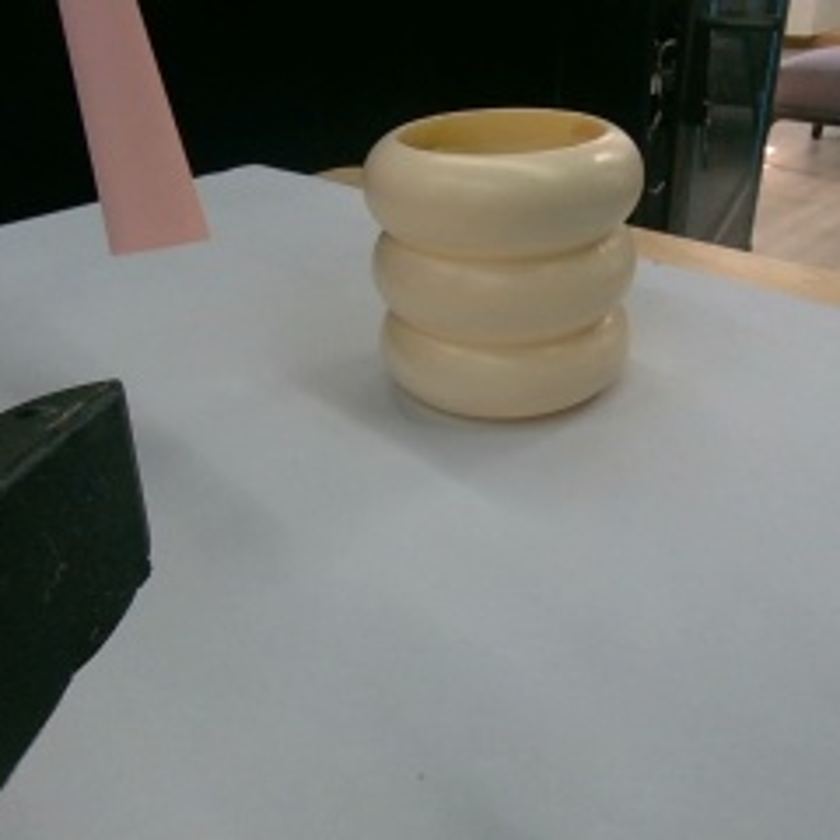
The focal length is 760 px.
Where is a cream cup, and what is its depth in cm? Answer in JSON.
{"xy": [505, 264], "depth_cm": 26.1}
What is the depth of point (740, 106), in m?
1.73
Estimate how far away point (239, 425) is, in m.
0.30
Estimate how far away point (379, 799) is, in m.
0.17
